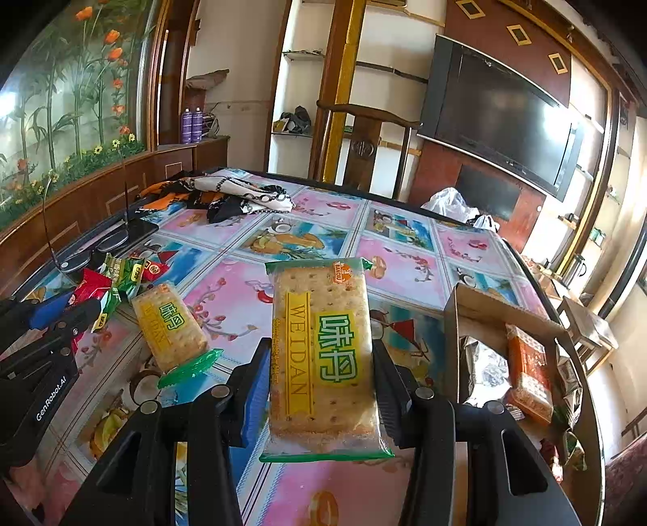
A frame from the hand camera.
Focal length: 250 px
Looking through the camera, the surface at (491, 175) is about 122.7 cm away.
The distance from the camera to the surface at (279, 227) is 37.2 cm.
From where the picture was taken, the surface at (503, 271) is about 36.2 cm away.
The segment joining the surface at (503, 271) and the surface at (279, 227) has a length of 40.3 cm.
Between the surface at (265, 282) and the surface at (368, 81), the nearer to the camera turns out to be the surface at (265, 282).
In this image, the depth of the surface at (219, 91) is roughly 123.7 cm.
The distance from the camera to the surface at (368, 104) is 118.1 cm.
